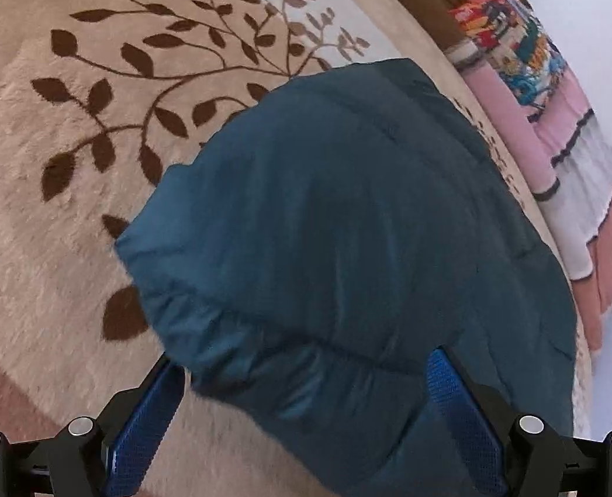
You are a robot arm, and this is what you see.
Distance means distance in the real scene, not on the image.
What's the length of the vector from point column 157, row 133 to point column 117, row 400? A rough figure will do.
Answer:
14 cm
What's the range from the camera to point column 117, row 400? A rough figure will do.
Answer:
8 cm
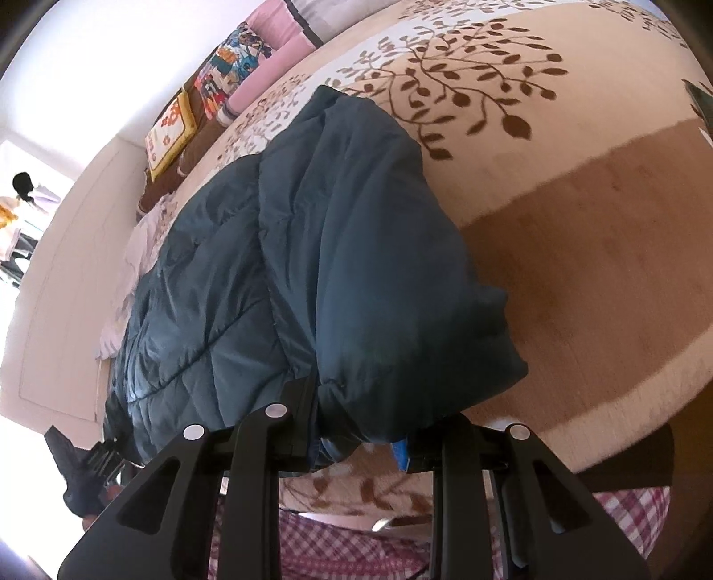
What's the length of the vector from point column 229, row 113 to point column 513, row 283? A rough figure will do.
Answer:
105 cm
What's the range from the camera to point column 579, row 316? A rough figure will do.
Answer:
11 cm
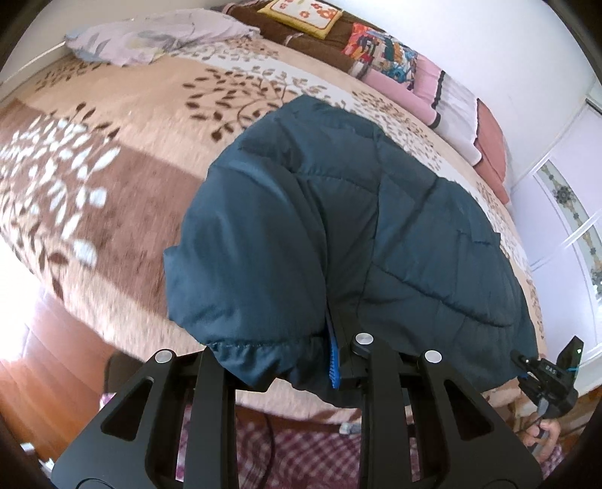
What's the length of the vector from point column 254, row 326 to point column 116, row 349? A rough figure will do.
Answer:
16 cm
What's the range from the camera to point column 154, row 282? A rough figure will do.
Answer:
16 cm
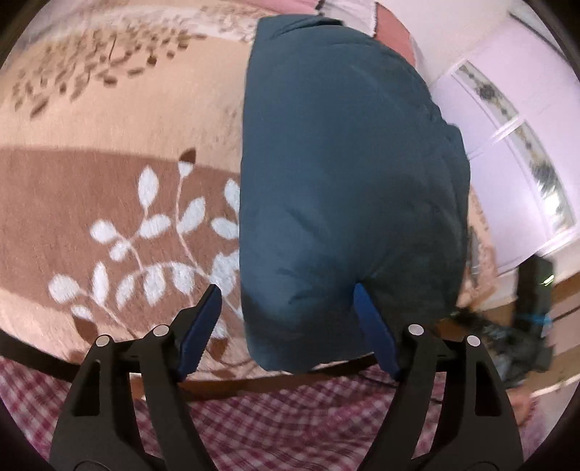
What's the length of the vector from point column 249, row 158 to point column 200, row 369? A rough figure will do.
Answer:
14 cm
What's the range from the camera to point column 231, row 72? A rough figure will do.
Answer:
24 cm
